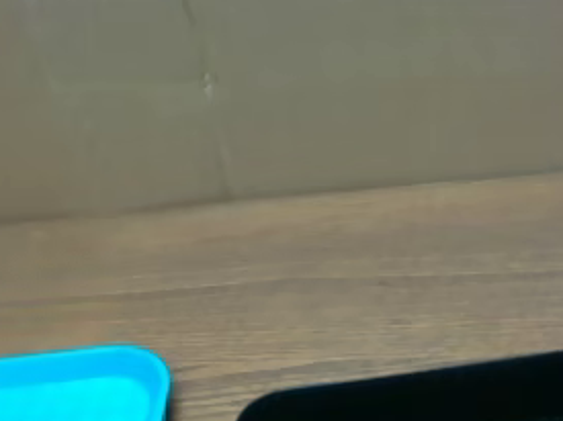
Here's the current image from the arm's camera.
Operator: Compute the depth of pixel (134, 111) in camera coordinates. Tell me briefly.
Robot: 24.8 inches, roughly.
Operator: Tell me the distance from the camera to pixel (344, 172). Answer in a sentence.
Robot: Its depth is about 25.0 inches.
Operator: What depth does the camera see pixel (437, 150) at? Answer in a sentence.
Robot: The camera is 24.2 inches from pixel (437, 150).
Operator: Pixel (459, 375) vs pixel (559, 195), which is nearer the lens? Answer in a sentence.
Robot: Pixel (459, 375) is closer to the camera.
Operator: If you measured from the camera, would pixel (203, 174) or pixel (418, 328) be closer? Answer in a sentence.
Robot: I'd say pixel (418, 328).
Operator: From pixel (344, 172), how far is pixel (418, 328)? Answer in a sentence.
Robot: They're about 9.3 inches apart.
